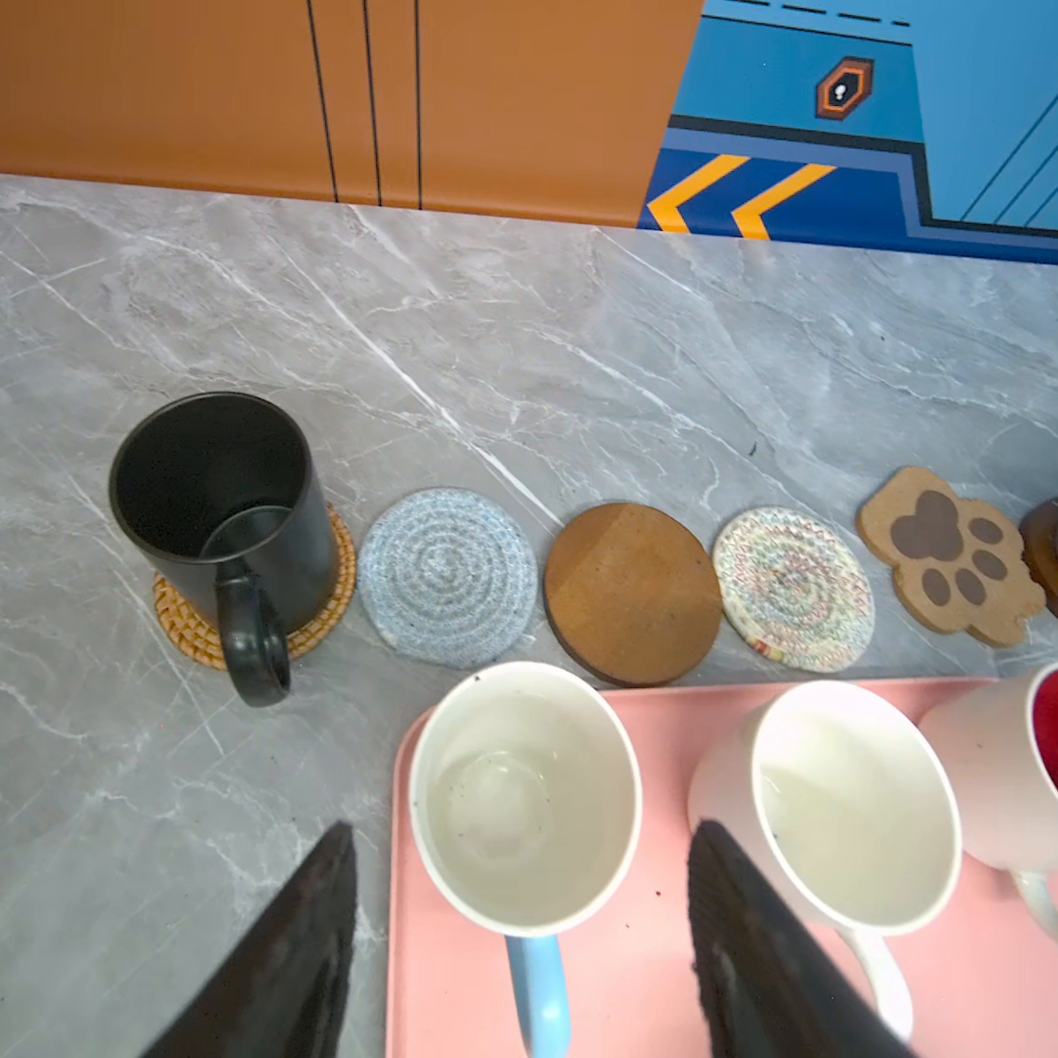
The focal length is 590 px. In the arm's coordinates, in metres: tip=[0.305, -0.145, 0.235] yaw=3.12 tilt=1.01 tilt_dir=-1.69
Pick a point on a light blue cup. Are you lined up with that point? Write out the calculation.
Light blue cup: pixel (525, 769)
Where the gripper would land if it went straight down: (464, 881)
Error right in the image: about 0.036 m
Error up in the image: about 0.049 m
Image right, in the arm's axes = (cos(yaw), sin(yaw)) = (cos(3.12), sin(3.12)) = (-1.000, 0.022)
Image up, in the arm's axes = (-sin(yaw), cos(yaw)) = (-0.022, -1.000)
Move = error right * image right + error up * image up = 0.036 * (-1.000, 0.022) + 0.049 * (-0.022, -1.000) = (-0.037, -0.048) m
Target = tip + move = (0.305, -0.145) + (-0.037, -0.048) = (0.268, -0.193) m
Length of the move = sqrt((-0.037)^2 + (-0.048)^2) = 0.061 m
Lined up (within 0.02 m)? 0.061 >= 0.02, so no
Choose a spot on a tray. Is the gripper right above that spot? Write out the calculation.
Tray: pixel (1008, 997)
Where the gripper would land if it went straight down: (464, 881)
Error right in the image: about 0.275 m
Error up in the image: about -0.045 m
Image right, in the arm's axes = (cos(yaw), sin(yaw)) = (cos(3.12), sin(3.12)) = (-1.000, 0.022)
Image up, in the arm's axes = (-sin(yaw), cos(yaw)) = (-0.022, -1.000)
Move = error right * image right + error up * image up = 0.275 * (-1.000, 0.022) + (-0.045) * (-0.022, -1.000) = (-0.274, 0.051) m
Target = tip + move = (0.305, -0.145) + (-0.274, 0.051) = (0.031, -0.094) m
Length of the move = sqrt((-0.274)^2 + 0.051^2) = 0.279 m
Lined up (within 0.02 m)? 0.279 >= 0.02, so no
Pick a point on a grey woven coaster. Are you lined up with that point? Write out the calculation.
Grey woven coaster: pixel (450, 578)
Where the gripper would land if it went straight down: (464, 881)
Error right in the image: about -0.009 m
Error up in the image: about 0.146 m
Image right, in the arm's axes = (cos(yaw), sin(yaw)) = (cos(3.12), sin(3.12)) = (-1.000, 0.022)
Image up, in the arm's axes = (-sin(yaw), cos(yaw)) = (-0.022, -1.000)
Move = error right * image right + error up * image up = -0.009 * (-1.000, 0.022) + 0.146 * (-0.022, -1.000) = (0.006, -0.146) m
Target = tip + move = (0.305, -0.145) + (0.006, -0.146) = (0.311, -0.291) m
Length of the move = sqrt(0.006^2 + (-0.146)^2) = 0.146 m
Lined up (within 0.02 m)? 0.146 >= 0.02, so no
